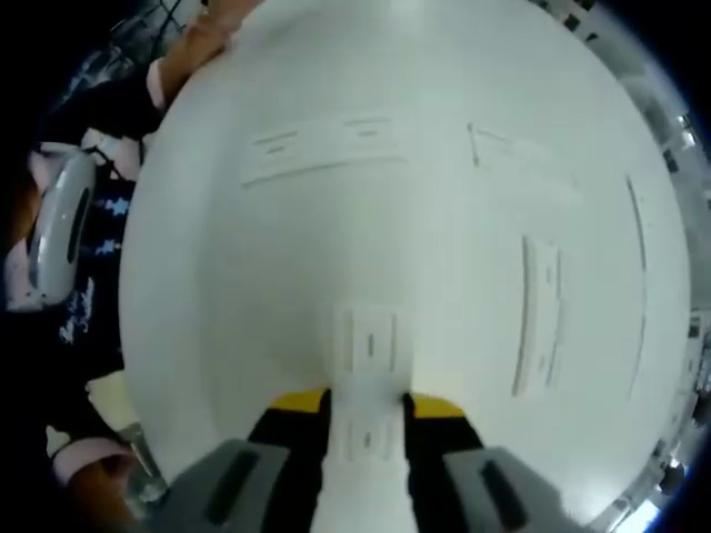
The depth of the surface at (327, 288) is 5 in.
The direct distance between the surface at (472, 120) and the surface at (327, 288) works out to 6 in.
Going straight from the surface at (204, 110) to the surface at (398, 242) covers 9 in.
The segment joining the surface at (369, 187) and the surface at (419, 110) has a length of 3 in.
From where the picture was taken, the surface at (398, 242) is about 5 in away.
